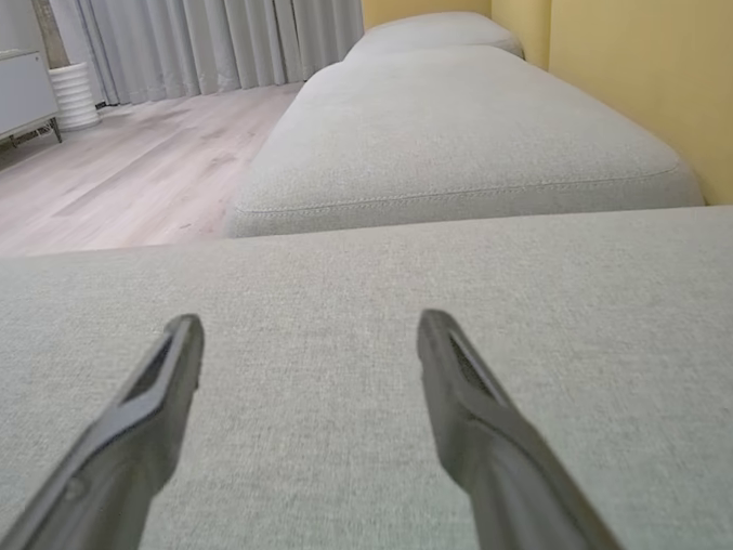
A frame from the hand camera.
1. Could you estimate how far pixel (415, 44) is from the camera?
Pixel (415, 44) sits about 177.8 centimetres away.
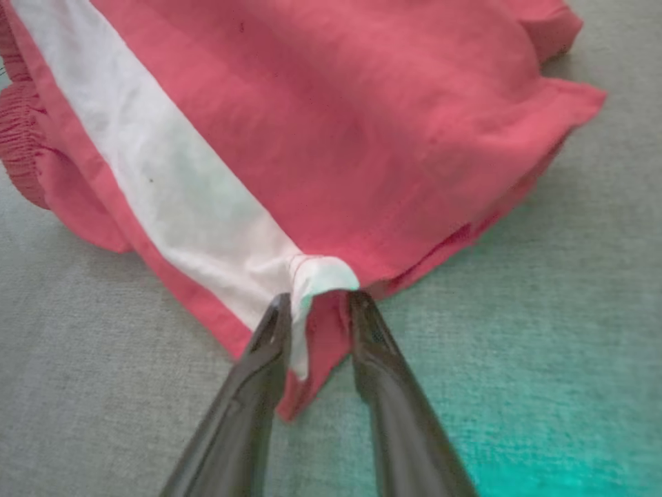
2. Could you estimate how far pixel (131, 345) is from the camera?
Pixel (131, 345) sits about 11.9 centimetres away.
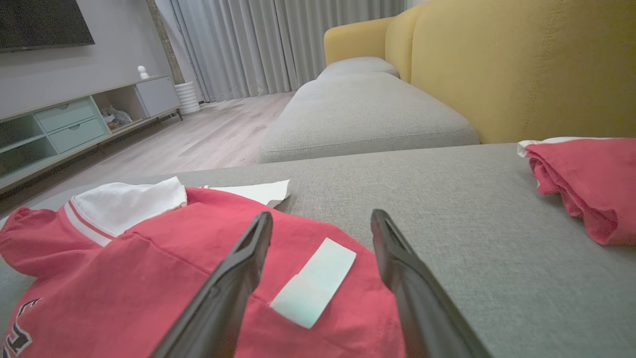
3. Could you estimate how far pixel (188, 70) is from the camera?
Pixel (188, 70) sits about 351.7 centimetres away.
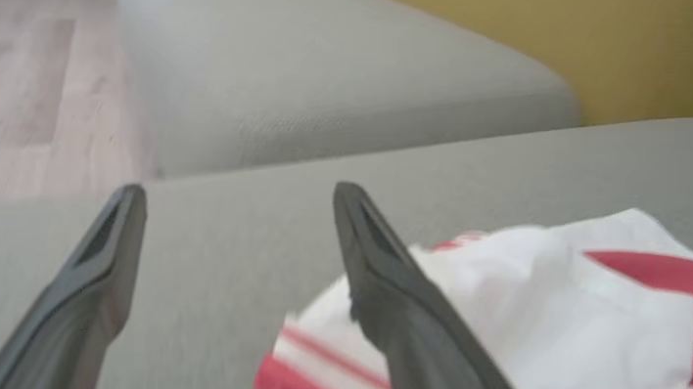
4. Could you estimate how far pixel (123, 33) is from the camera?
Pixel (123, 33) sits about 113.9 centimetres away.
